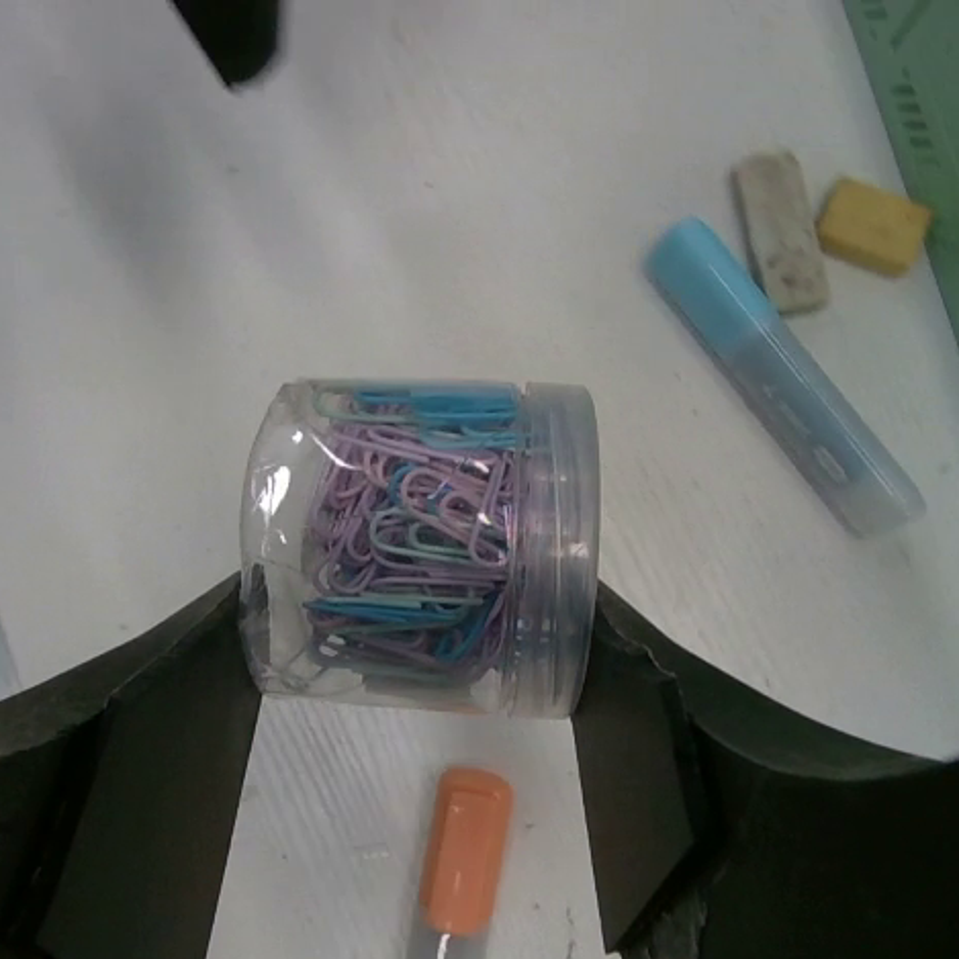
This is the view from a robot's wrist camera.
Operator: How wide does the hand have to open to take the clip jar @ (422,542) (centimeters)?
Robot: roughly 5.2 centimeters
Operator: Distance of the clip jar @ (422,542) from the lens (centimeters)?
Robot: 11.4 centimeters, roughly.
